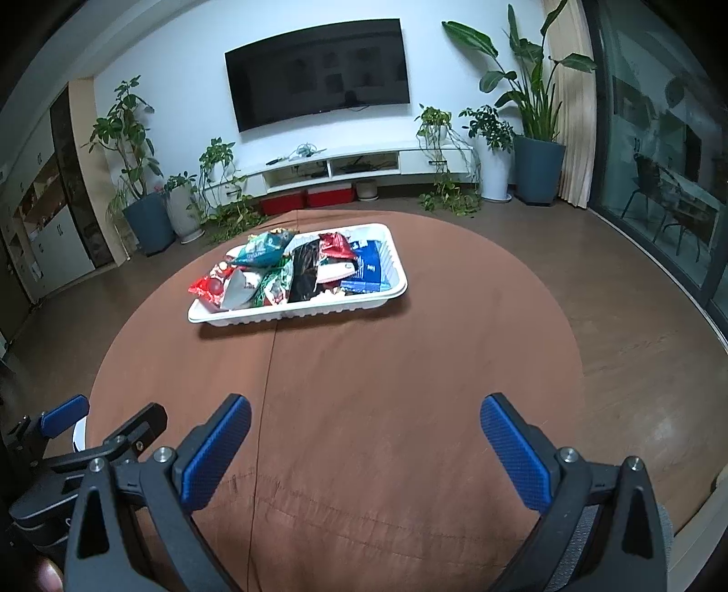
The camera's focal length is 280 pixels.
Prompt: Distance of pixel x=351, y=489 from the lens?
[a] 31.5 centimetres
[b] 17.4 centimetres
Response: b

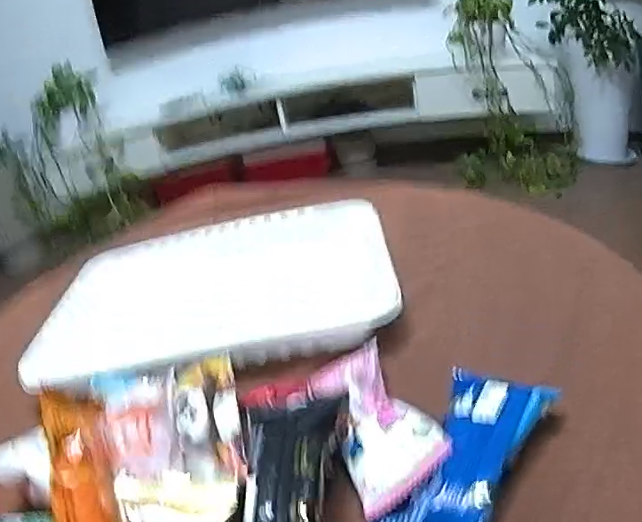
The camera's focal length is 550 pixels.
Prompt: Distance of pixel x=111, y=126 from the lens?
[a] 721.3 centimetres
[b] 204.7 centimetres
[c] 384.2 centimetres
Response: b

